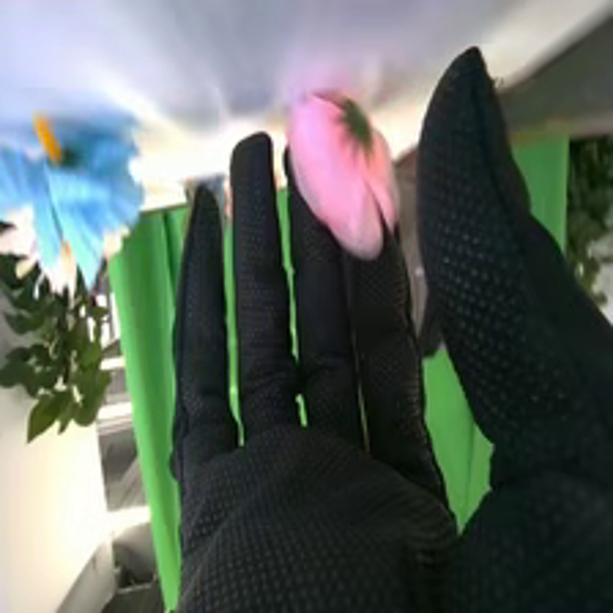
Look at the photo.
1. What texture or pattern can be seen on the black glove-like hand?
Small raised dots
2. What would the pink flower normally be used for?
It would normally be used for decoration.
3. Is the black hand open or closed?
The hand is open, with its fingers extended and the thumb held apart.
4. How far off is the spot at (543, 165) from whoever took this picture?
The spot at (543, 165) sits about 49.7 inches away.
